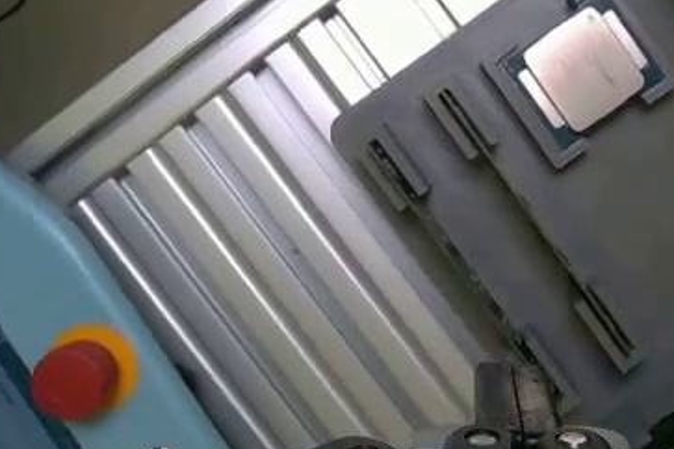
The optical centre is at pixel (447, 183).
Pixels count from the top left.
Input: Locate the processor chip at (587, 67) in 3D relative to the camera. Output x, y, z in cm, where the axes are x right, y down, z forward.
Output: (5.9, -4.9, 30.9)
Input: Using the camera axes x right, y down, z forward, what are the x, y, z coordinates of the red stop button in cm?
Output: (-14.2, 7.4, 27.7)
